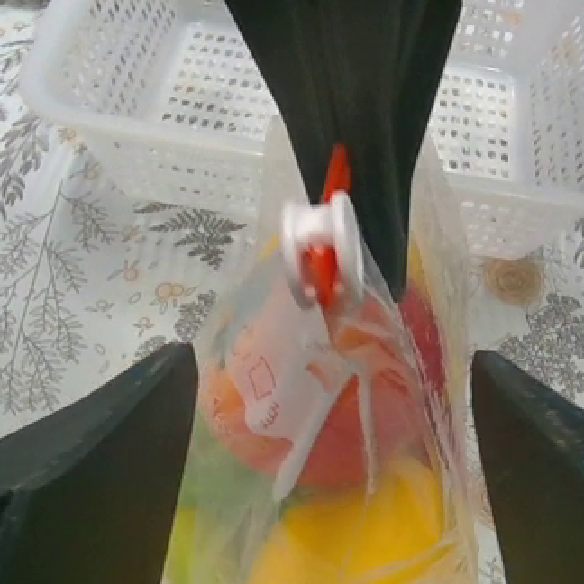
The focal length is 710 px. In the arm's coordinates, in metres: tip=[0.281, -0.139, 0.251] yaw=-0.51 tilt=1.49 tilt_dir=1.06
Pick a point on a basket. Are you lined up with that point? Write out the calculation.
Basket: pixel (141, 65)
Going straight down, the gripper lands at: (330, 366)
Error right in the image ≈ -0.121 m
Error up in the image ≈ 0.340 m
Image right, in the arm's axes = (cos(yaw), sin(yaw)) = (cos(-0.51), sin(-0.51)) = (0.873, -0.488)
Image up, in the arm's axes = (-sin(yaw), cos(yaw)) = (0.488, 0.873)
Move = error right × image right + error up × image up = -0.121 × (0.873, -0.488) + 0.340 × (0.488, 0.873) = (0.060, 0.356) m
Goal = tip + move = (0.281, -0.139) + (0.060, 0.356) = (0.341, 0.217) m
Length of the move = √(0.060² + 0.356²) = 0.361 m
Lined up (within 0.02 m)? 0.361 ≥ 0.02, so no
